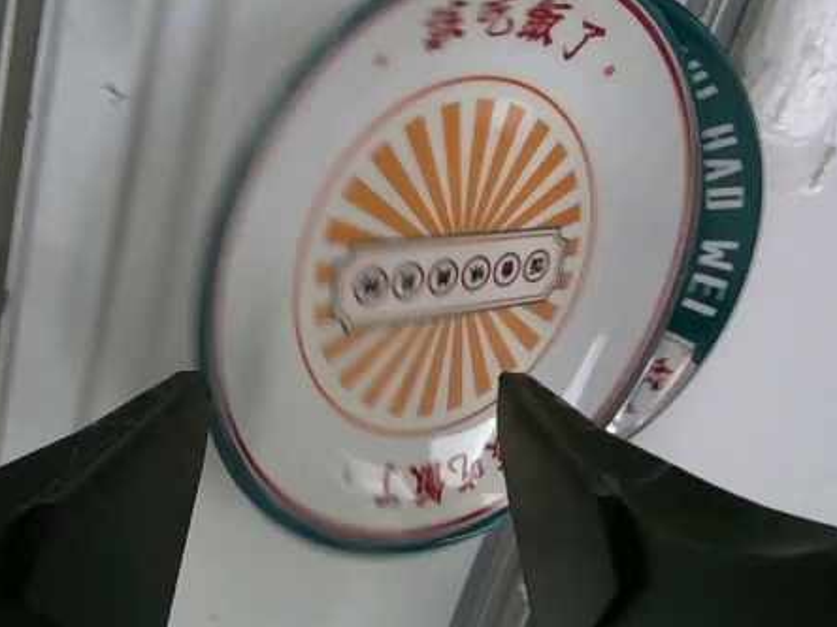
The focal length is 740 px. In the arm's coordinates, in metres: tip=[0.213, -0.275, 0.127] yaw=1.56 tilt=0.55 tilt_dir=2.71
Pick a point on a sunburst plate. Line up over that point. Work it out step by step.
Sunburst plate: pixel (457, 268)
Spot straight below the gripper: (291, 261)
Gap right in the picture ≈ 0.054 m
Gap up in the picture ≈ -0.009 m
Picture right, in the arm's axes = (cos(yaw), sin(yaw)) = (cos(1.56), sin(1.56)) = (0.011, 1.000)
Picture up, in the arm's axes = (-sin(yaw), cos(yaw)) = (-1.000, 0.011)
Move = gap right × picture right + gap up × picture up = 0.054 × (0.011, 1.000) + (-0.009) × (-1.000, 0.011) = (0.010, 0.054) m
Goal = tip + move = (0.213, -0.275) + (0.010, 0.054) = (0.223, -0.221) m
Length of the move = √(0.010² + 0.054²) = 0.055 m
Lined up before moving (within 0.02 m)? 0.055 ≥ 0.02, so no
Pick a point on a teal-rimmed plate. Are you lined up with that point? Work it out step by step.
Teal-rimmed plate: pixel (721, 251)
Spot straight below the gripper: (291, 261)
Gap right in the picture ≈ 0.167 m
Gap up in the picture ≈ -0.017 m
Picture right, in the arm's axes = (cos(yaw), sin(yaw)) = (cos(1.56), sin(1.56)) = (0.011, 1.000)
Picture up, in the arm's axes = (-sin(yaw), cos(yaw)) = (-1.000, 0.011)
Move = gap right × picture right + gap up × picture up = 0.167 × (0.011, 1.000) + (-0.017) × (-1.000, 0.011) = (0.019, 0.167) m
Goal = tip + move = (0.213, -0.275) + (0.019, 0.167) = (0.232, -0.108) m
Length of the move = √(0.019² + 0.167²) = 0.168 m
Lined up (within 0.02 m)? 0.168 ≥ 0.02, so no
